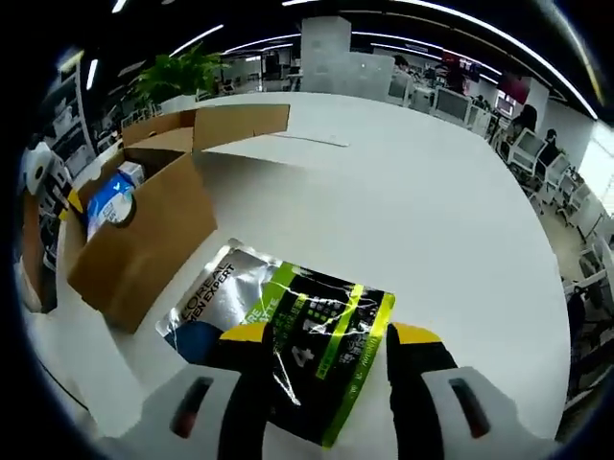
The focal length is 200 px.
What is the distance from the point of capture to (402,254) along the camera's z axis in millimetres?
183

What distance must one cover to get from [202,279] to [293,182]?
16.3cm

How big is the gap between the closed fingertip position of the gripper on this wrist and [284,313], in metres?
0.039

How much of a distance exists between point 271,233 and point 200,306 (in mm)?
98

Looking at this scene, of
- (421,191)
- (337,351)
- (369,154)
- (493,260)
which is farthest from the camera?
(369,154)

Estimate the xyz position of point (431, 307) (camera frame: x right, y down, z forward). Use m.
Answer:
(0.092, 0.063, 0.146)

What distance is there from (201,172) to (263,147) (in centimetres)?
12.1

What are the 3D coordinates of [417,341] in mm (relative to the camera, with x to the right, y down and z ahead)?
(45, 52, 78)

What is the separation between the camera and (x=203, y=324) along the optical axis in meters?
0.124

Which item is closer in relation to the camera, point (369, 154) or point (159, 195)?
point (159, 195)

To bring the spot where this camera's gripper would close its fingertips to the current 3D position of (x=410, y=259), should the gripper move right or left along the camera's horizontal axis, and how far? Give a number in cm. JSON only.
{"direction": "right", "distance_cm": 7.1}

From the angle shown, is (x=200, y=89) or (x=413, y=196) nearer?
(x=413, y=196)

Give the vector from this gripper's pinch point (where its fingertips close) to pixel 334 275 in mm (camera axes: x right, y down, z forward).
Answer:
(-2, -20, 39)

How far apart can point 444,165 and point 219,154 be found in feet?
1.411

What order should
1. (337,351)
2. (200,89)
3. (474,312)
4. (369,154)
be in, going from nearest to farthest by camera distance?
(337,351) → (474,312) → (369,154) → (200,89)

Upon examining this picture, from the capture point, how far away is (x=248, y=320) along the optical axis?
13.0 centimetres

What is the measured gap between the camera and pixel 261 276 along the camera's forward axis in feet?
0.508

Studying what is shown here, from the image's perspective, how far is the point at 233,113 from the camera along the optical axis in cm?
15.3

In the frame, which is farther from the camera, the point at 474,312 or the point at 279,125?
the point at 279,125

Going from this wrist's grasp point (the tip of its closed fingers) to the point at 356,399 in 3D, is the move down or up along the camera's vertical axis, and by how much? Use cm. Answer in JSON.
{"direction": "down", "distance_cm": 5.1}

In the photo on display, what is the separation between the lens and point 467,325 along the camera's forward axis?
131 millimetres

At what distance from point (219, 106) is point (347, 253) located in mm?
179

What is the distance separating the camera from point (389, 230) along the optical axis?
0.203 m

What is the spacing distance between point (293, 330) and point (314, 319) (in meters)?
0.017

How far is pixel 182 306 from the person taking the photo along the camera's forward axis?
133mm

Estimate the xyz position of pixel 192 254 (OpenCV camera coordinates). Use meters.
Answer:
(-0.133, 0.021, 0.173)

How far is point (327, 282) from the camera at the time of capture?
0.497 feet
